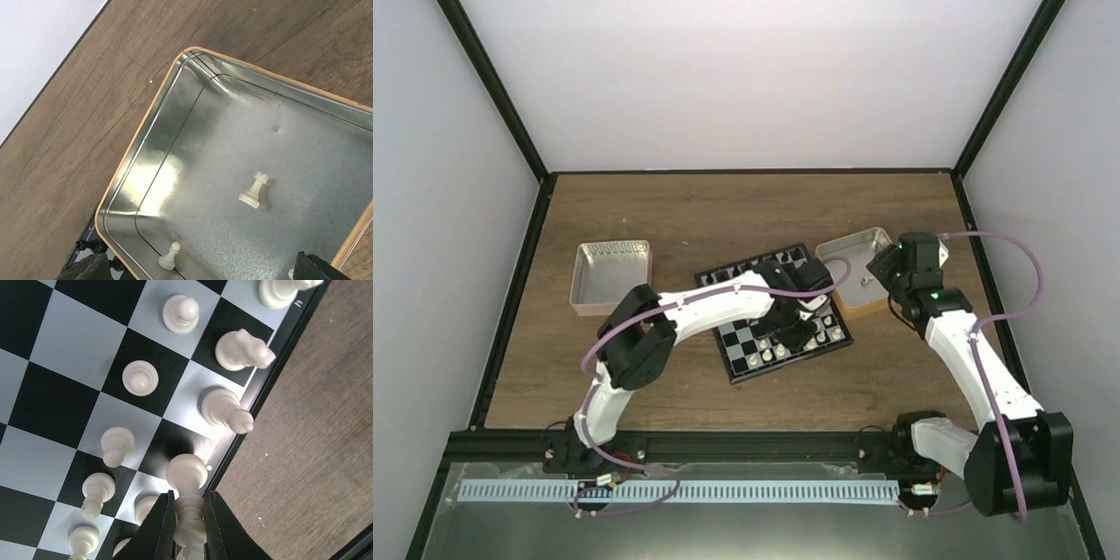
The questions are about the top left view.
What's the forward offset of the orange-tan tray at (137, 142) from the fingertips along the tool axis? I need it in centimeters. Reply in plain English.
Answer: Counting only the direction the gripper points, the orange-tan tray at (137, 142) is ahead of the jaw tips by 17.4 centimeters.
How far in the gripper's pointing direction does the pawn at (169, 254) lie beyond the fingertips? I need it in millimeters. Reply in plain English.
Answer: For the fingertips to be even with the pawn at (169, 254), the arm must advance 137 millimeters.
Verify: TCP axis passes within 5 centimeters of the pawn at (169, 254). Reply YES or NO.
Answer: NO
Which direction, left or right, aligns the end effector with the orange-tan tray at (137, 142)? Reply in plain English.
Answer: The lateral correction needed for the orange-tan tray at (137, 142) is to the left.
